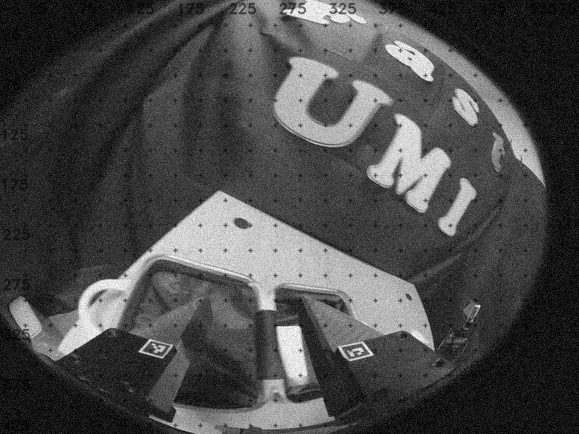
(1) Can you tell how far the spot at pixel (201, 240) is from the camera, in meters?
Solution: Approx. 0.458 m.
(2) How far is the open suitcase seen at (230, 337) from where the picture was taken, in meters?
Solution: Approx. 0.239 m.
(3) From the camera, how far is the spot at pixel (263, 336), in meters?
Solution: Approx. 0.246 m.
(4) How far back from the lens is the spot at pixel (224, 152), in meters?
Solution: Approx. 0.606 m.
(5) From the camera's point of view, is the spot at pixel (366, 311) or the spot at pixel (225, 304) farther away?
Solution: The spot at pixel (366, 311).
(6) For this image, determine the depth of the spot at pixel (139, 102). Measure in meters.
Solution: Approx. 0.401 m.
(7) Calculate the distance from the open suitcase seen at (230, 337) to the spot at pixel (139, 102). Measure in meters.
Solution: Approx. 0.821 m.
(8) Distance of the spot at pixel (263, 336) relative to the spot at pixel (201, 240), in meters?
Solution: Approx. 0.321 m.
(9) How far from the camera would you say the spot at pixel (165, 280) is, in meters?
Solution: Approx. 0.267 m.
